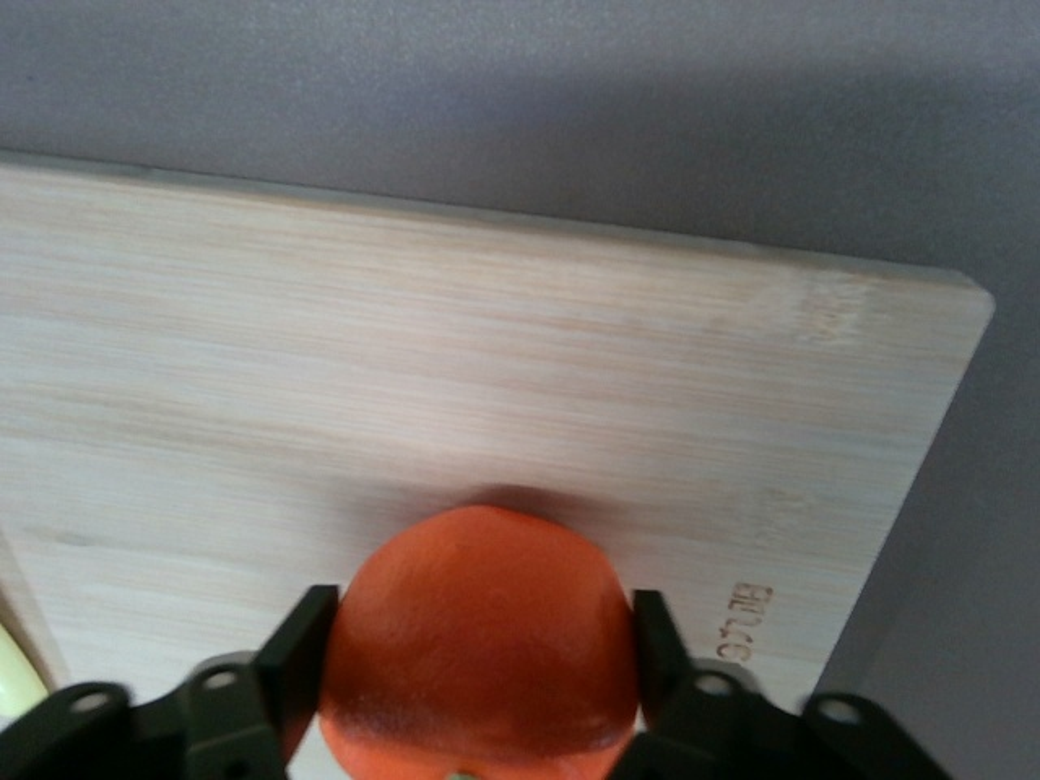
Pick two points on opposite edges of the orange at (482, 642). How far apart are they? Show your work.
Physical size ≈ 6.5 cm
Opposite edges: (329, 642), (632, 642)
Size in the image = 632 − 329 = 303 px
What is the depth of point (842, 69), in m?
0.123
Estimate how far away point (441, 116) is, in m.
0.134
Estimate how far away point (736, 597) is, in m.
0.169
